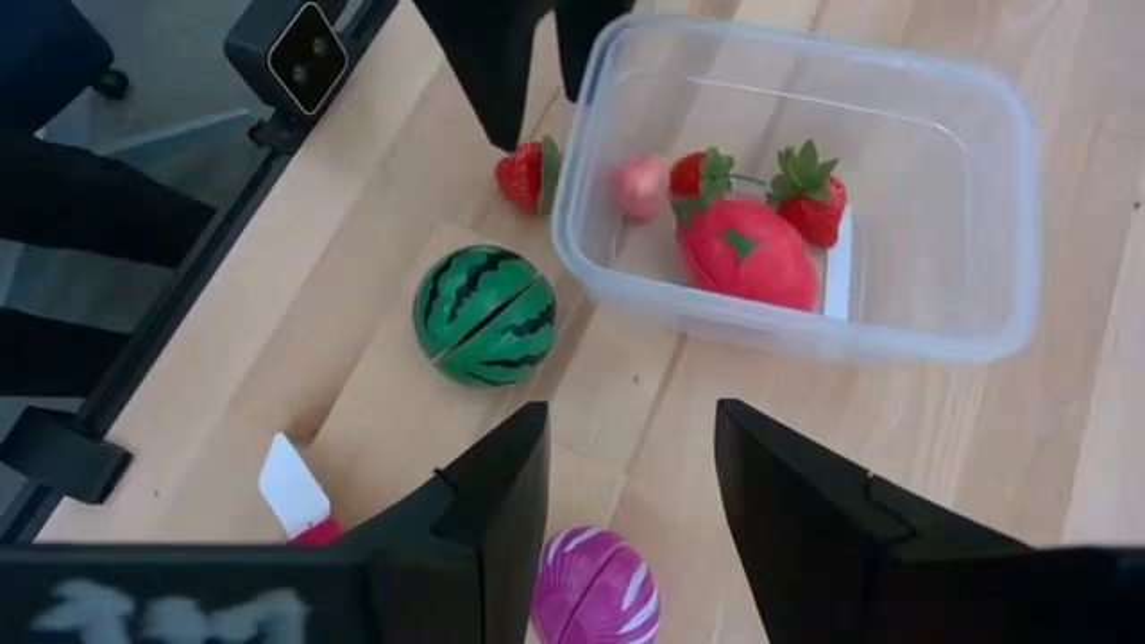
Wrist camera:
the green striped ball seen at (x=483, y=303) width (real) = 2.3 inches
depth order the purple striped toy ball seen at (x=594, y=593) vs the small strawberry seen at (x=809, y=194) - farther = The small strawberry
